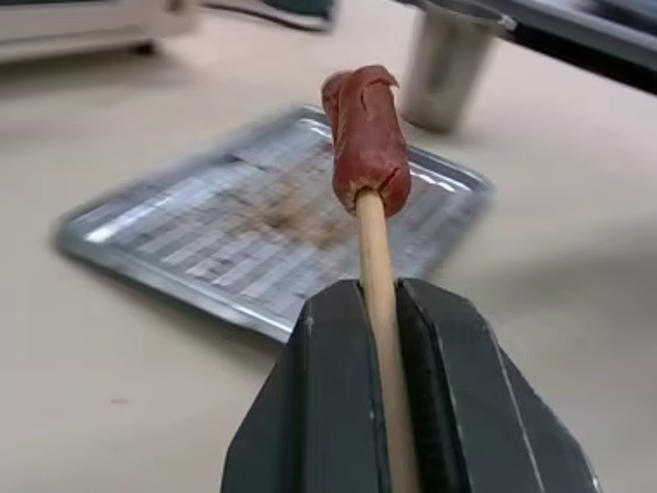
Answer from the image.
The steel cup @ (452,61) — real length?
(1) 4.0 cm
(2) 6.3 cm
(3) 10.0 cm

(3) 10.0 cm

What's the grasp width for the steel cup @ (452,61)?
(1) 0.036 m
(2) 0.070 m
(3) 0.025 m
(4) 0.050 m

(4) 0.050 m

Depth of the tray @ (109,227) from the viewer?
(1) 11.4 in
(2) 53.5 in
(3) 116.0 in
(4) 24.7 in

(1) 11.4 in

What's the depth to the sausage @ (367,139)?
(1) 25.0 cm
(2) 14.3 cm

(2) 14.3 cm

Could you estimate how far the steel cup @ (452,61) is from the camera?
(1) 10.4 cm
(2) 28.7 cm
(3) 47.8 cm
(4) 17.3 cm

(3) 47.8 cm

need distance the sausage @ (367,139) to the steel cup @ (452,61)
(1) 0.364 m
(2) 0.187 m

(1) 0.364 m

